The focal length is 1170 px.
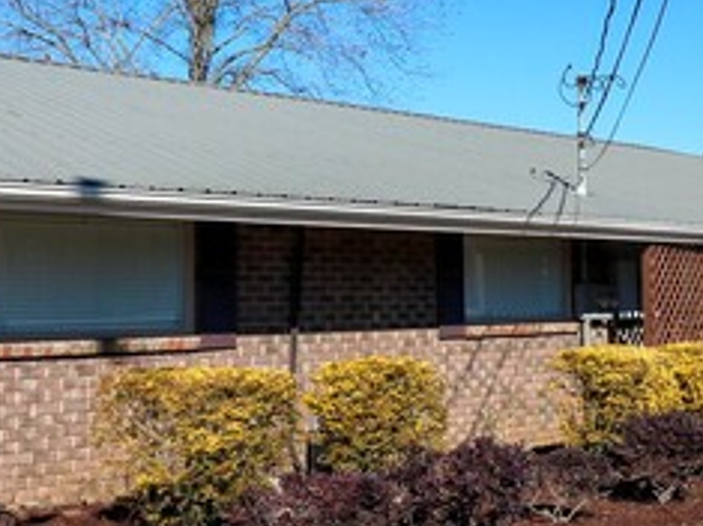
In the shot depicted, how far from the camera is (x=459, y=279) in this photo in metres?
11.9

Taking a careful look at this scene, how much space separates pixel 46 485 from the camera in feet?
27.4

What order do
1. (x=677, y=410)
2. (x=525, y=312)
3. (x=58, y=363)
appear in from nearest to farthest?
(x=58, y=363) < (x=677, y=410) < (x=525, y=312)

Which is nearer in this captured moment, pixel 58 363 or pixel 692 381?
pixel 58 363

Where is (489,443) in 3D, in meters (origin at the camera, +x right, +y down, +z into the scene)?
(0.91, 1.19, 7.92)

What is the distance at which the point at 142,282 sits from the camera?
925 cm

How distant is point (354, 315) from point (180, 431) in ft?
11.5

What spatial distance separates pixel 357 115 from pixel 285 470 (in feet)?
27.1

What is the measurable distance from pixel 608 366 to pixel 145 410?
4445 millimetres

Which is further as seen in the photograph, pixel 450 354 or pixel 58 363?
pixel 450 354

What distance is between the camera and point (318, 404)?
357 inches

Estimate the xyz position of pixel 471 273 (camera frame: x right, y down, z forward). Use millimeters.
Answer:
(1234, 99, 12275)

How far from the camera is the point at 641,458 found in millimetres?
9181

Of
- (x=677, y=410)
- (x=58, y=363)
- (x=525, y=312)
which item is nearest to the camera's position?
(x=58, y=363)

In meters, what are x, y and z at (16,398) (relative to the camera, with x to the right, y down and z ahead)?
(-2.36, 0.95, 8.21)

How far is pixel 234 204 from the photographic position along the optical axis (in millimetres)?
8914

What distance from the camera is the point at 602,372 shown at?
33.8 ft

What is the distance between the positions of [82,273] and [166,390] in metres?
1.64

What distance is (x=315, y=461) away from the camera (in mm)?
9913

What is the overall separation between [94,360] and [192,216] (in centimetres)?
130

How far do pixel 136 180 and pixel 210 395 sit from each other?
1892 mm

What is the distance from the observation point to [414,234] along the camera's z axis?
11.5 meters

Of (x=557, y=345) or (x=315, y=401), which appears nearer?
(x=315, y=401)
